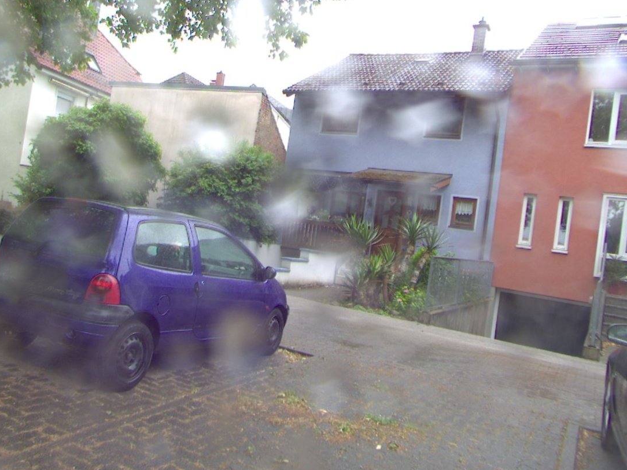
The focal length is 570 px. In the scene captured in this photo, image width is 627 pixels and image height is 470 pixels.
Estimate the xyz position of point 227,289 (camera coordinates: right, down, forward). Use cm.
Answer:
(-85, 52, 559)

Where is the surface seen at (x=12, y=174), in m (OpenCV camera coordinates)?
(-13.74, -2.63, 24.96)

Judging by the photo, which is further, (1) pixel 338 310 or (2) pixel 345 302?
(2) pixel 345 302

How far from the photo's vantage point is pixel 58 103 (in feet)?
87.4

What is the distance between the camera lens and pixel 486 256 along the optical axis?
16.5m

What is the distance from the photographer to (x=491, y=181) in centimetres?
1648

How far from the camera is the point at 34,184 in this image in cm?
2042

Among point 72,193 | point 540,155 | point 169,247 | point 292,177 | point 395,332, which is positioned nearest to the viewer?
point 169,247

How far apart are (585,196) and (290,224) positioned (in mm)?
8787

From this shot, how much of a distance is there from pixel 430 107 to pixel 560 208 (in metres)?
4.62

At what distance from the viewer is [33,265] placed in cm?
451

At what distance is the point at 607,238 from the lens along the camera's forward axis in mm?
15171

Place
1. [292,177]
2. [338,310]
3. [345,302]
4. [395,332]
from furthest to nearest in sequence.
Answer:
[292,177]
[345,302]
[338,310]
[395,332]

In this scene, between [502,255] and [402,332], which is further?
[502,255]

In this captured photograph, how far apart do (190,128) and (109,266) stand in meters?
18.5

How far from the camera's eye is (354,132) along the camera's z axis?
18656mm

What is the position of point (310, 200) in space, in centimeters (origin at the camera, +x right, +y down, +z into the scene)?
(-11, -117, 2032)

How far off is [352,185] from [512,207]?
5.69 meters

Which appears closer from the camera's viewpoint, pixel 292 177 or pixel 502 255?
pixel 502 255

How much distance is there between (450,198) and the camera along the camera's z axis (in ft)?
56.1

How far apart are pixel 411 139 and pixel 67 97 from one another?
59.4ft

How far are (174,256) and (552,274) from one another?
13.2m

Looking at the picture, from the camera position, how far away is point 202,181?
17266 mm
